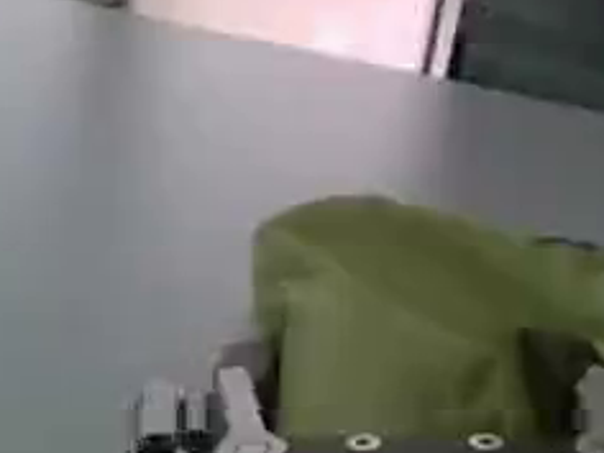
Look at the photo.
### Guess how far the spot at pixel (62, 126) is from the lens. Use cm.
38.5

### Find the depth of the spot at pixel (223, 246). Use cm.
29.8

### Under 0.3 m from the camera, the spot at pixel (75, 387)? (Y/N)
Y

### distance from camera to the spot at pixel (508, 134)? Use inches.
20.2

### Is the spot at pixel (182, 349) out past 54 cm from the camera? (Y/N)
N

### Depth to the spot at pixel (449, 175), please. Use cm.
41.6

